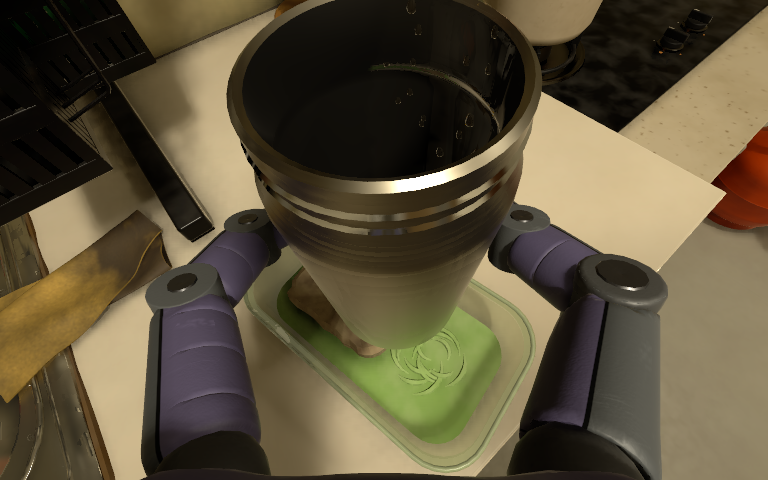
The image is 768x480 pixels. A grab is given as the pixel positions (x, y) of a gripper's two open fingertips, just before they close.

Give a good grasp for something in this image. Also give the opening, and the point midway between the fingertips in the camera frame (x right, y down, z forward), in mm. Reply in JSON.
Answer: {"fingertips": [[328, 407], [353, 374]], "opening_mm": 26, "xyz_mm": [-29, 101, 226]}

